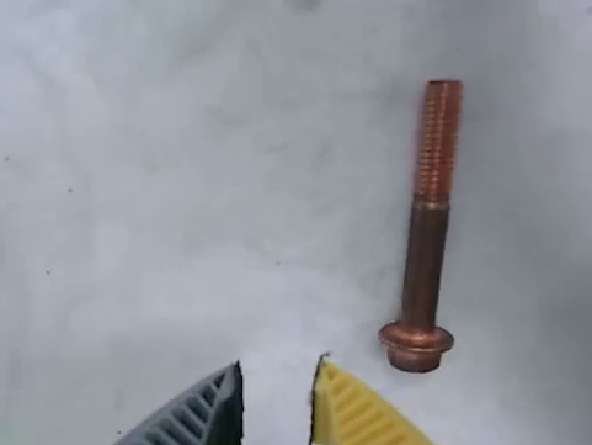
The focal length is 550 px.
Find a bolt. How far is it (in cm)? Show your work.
Pixel: (425, 228)
Opposite edges: (415, 371), (426, 86)
Apparent size = sqrt((426 - 415)^2 + (371 - 86)^2) = 285 px
Actual size: about 8.2 cm
Depth = focal length * actual size / apparent size = 550 * 8.2 / 285 = 15.8 cm
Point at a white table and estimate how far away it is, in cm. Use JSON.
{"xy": [72, 154], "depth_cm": 16.9}
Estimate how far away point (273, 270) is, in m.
0.174
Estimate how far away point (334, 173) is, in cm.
16.5
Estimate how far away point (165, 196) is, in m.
0.171
